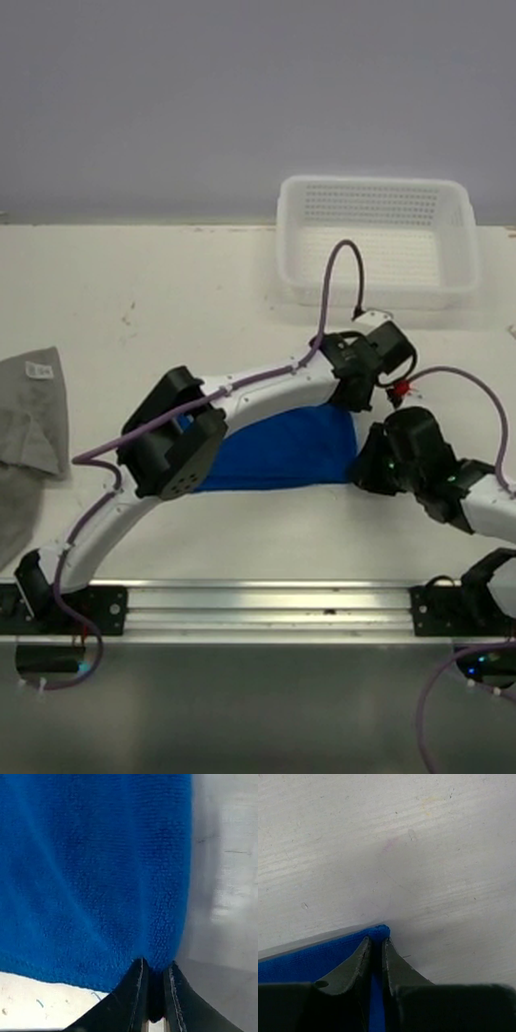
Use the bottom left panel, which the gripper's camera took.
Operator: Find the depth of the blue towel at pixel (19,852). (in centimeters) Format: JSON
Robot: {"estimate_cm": 18.3}
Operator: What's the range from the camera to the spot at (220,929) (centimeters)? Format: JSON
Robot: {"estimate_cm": 13.7}
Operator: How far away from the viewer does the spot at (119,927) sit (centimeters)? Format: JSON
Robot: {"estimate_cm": 15.8}
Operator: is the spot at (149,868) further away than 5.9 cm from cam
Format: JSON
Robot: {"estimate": true}
